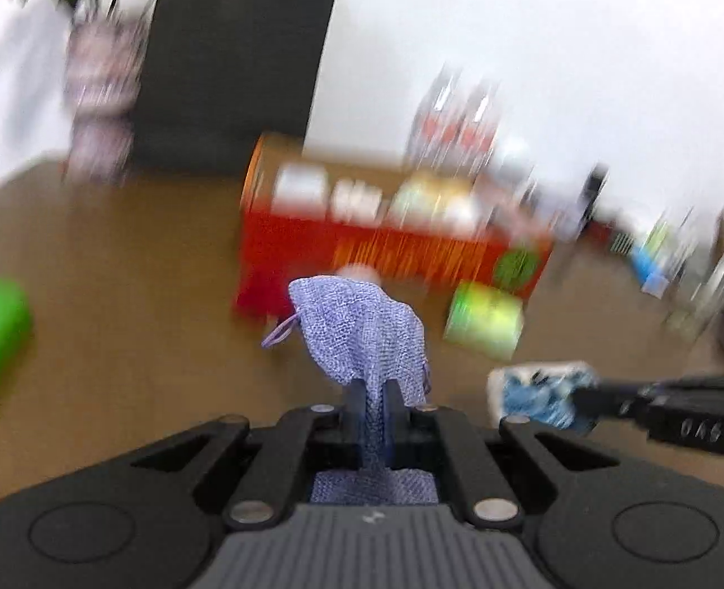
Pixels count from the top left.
(1) Can you see a purple cloth pouch?
Solution: yep
(2) I'd like the distance from the camera to the spot at pixel (109, 244).
Solution: Roughly 36.8 cm.
(3) The spot at pixel (490, 176) vs the spot at pixel (86, 414), which is nearer the lens?
Solution: The spot at pixel (86, 414) is closest.
